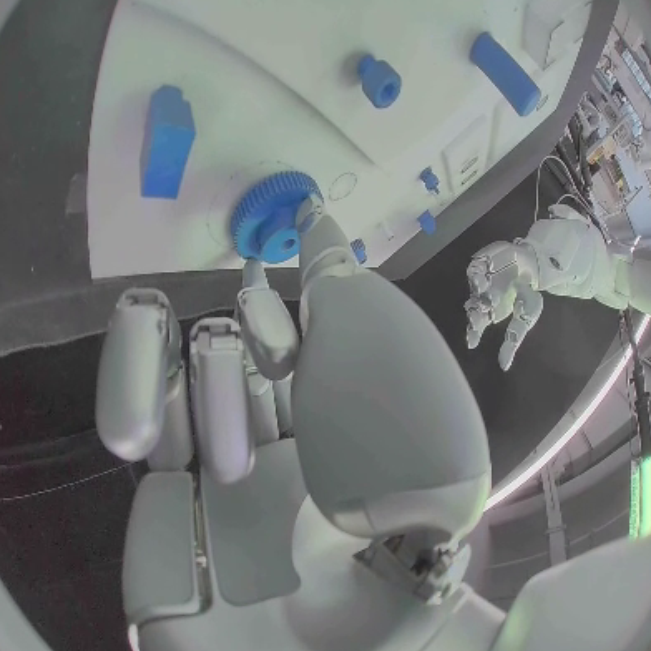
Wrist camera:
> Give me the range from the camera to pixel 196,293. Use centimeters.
16.7cm
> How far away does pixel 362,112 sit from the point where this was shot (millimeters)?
81mm
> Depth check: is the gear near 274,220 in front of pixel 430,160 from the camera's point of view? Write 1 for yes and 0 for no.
1
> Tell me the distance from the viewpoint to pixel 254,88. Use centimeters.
6.3cm
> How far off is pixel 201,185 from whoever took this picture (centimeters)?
8.7cm
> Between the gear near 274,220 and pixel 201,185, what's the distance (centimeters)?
4.3cm
